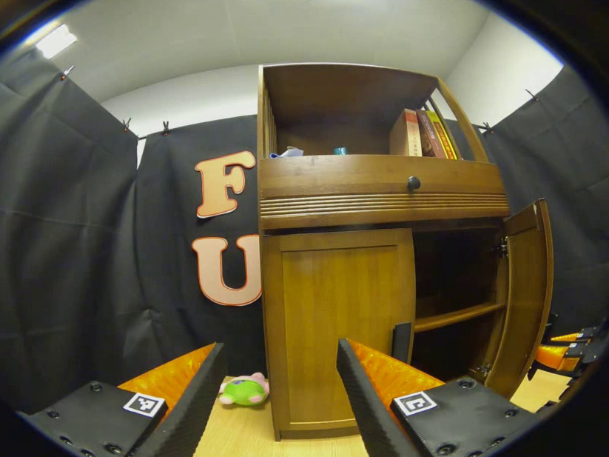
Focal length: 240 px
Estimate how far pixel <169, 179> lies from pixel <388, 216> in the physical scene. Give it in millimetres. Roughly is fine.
1008
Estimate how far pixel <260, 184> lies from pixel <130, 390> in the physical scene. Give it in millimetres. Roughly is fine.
401
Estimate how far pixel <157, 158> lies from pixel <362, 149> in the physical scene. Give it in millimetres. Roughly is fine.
971
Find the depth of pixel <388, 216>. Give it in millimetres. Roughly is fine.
409
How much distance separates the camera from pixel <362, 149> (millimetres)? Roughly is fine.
838
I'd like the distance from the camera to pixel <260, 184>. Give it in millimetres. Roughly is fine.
421
